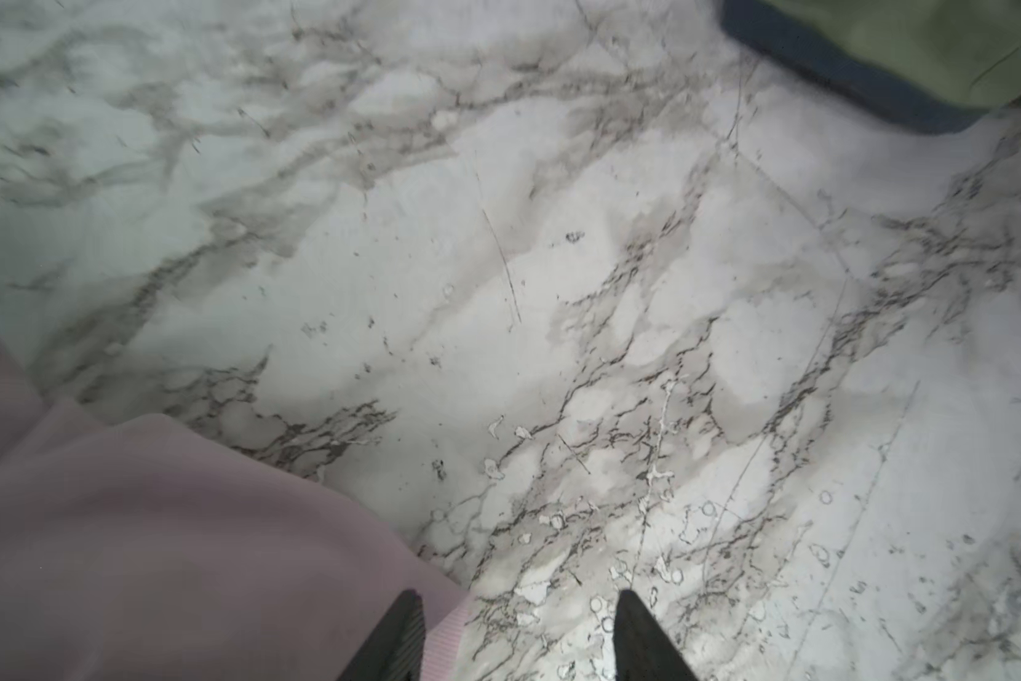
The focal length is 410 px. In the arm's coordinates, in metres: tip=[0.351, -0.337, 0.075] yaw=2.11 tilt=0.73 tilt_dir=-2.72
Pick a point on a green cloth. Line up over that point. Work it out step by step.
Green cloth: pixel (974, 52)
Spot straight below the gripper: (491, 566)
Gap right in the image ≈ 0.202 m
Gap up in the image ≈ 0.195 m
Image right, in the arm's axes = (cos(yaw), sin(yaw)) = (cos(2.11), sin(2.11)) = (-0.513, 0.858)
Image up, in the arm's axes = (-sin(yaw), cos(yaw)) = (-0.858, -0.513)
Move = gap right · image right + gap up · image up = 0.202 · (-0.513, 0.858) + 0.195 · (-0.858, -0.513) = (-0.271, 0.073) m
New position = tip + move = (0.351, -0.337) + (-0.271, 0.073) = (0.080, -0.264) m
Length of the move = √((-0.271)² + 0.073²) = 0.281 m
Lined up to begin with (within 0.02 m)? 0.281 ≥ 0.02, so no
